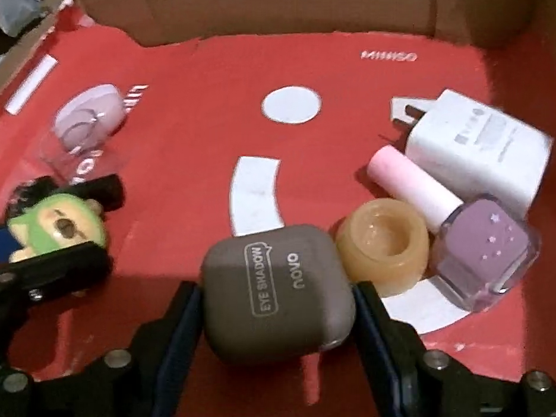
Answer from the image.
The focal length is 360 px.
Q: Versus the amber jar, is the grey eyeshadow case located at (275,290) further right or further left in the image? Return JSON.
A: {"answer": "left"}
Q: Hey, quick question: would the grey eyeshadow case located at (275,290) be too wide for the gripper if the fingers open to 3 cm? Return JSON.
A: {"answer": true}
